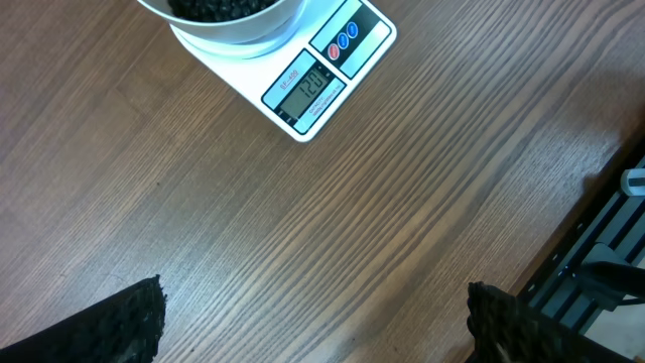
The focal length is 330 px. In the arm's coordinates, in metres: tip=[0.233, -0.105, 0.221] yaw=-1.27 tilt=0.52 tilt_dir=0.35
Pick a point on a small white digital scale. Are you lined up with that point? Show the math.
Small white digital scale: at (296, 71)
Spot straight below the gripper: (328, 231)
Gap right in the picture ~ -0.033 m
Gap up in the picture ~ 0.155 m
Picture right, in the arm's axes = (cos(yaw), sin(yaw)) = (cos(-1.27), sin(-1.27)) = (0.296, -0.955)
Picture up, in the arm's axes = (-sin(yaw), cos(yaw)) = (0.955, 0.296)
Move = gap right * picture right + gap up * picture up = -0.033 * (0.296, -0.955) + 0.155 * (0.955, 0.296) = (0.138, 0.077) m
Goal = tip + move = (0.233, -0.105) + (0.138, 0.077) = (0.371, -0.028) m
Length of the move = sqrt(0.138**2 + 0.077**2) = 0.158 m
Lined up (within 0.02 m)? 0.158 >= 0.02, so no
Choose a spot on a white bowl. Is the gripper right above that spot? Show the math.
White bowl: at (240, 30)
Spot straight below the gripper: (328, 231)
Gap right in the picture ~ -0.069 m
Gap up in the picture ~ 0.161 m
Picture right, in the arm's axes = (cos(yaw), sin(yaw)) = (cos(-1.27), sin(-1.27)) = (0.296, -0.955)
Picture up, in the arm's axes = (-sin(yaw), cos(yaw)) = (0.955, 0.296)
Move = gap right * picture right + gap up * picture up = -0.069 * (0.296, -0.955) + 0.161 * (0.955, 0.296) = (0.133, 0.114) m
Goal = tip + move = (0.233, -0.105) + (0.133, 0.114) = (0.366, 0.009) m
Length of the move = sqrt(0.133**2 + 0.114**2) = 0.175 m
Lined up (within 0.02 m)? 0.175 >= 0.02, so no
